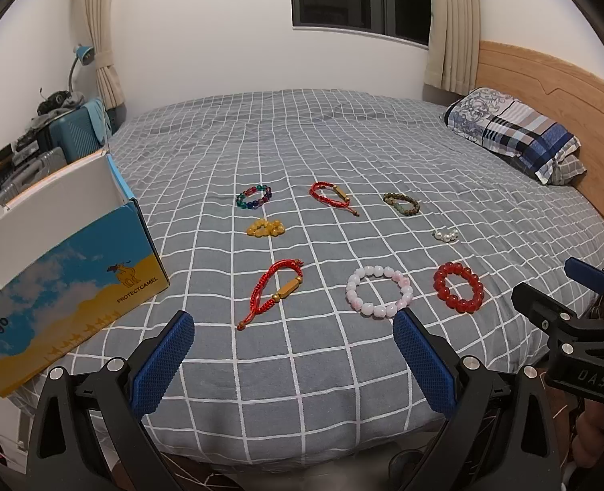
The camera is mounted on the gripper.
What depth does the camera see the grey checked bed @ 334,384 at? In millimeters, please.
The camera is 177 mm from the grey checked bed @ 334,384.
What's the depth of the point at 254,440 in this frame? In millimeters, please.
Depth: 152 mm.
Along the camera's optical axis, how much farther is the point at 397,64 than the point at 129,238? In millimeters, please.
846 mm farther.
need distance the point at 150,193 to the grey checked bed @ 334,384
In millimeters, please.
Looks like 461 mm.
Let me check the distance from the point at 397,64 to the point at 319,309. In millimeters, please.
About 1444 mm apart.
